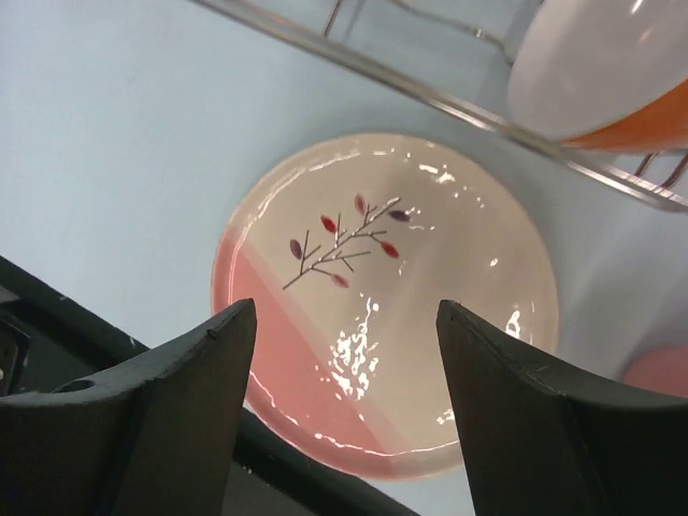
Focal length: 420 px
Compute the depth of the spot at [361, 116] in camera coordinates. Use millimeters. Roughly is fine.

244 millimeters

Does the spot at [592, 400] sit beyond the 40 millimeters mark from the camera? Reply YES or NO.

YES

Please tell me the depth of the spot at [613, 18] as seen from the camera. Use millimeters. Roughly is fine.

199 millimeters

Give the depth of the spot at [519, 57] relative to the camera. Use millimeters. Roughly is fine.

211 millimeters

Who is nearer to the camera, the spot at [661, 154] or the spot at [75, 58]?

the spot at [661, 154]

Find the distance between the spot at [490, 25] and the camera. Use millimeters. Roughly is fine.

219 millimeters

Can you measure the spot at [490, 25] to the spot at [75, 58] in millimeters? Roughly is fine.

277 millimeters

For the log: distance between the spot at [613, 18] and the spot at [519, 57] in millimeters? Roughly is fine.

44 millimeters

